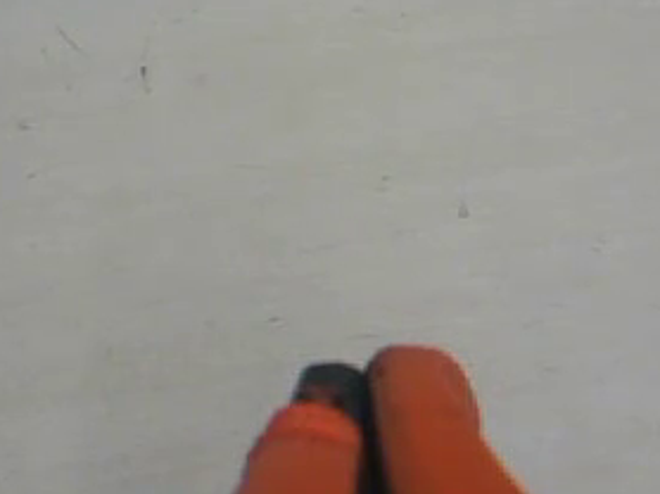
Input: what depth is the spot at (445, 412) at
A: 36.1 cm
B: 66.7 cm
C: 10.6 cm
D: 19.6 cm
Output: C
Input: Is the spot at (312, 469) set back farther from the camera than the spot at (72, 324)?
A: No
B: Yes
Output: A
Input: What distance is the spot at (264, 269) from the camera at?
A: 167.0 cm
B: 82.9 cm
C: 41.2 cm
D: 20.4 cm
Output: C
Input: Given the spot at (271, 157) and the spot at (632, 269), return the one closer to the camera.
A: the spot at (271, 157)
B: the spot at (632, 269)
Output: B
